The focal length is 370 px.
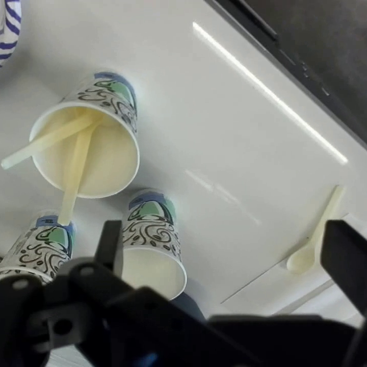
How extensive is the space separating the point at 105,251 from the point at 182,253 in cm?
39.3

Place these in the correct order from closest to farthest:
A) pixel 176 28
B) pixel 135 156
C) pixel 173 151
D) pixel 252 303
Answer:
pixel 135 156 → pixel 176 28 → pixel 173 151 → pixel 252 303

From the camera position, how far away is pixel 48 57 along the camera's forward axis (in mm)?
356

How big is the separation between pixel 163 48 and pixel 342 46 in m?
1.051

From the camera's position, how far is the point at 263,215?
47.3 centimetres

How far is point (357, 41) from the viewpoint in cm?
120.8

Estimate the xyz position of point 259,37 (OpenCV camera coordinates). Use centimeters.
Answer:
(7.1, -13.9, 36.2)

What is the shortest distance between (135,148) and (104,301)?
214mm

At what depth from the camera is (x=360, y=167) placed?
17.01 inches

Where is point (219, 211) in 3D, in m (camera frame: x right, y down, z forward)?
(0.044, 0.035, 0.471)

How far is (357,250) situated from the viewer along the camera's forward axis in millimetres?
139

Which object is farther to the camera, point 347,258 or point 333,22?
point 333,22

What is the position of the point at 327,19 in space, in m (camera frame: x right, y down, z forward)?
(0.433, -0.495, 1.172)

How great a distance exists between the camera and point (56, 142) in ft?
1.011

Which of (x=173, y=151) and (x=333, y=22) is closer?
(x=173, y=151)

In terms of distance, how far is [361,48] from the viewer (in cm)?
122.1

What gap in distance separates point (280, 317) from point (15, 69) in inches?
14.04

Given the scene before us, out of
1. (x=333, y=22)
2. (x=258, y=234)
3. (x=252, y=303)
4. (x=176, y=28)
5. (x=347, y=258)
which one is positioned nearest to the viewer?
(x=347, y=258)

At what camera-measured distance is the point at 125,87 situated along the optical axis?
0.343m

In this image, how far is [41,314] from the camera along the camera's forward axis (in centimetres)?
10.3

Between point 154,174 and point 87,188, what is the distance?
131mm

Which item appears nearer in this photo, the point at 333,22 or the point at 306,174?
the point at 306,174

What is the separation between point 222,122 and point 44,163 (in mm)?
191
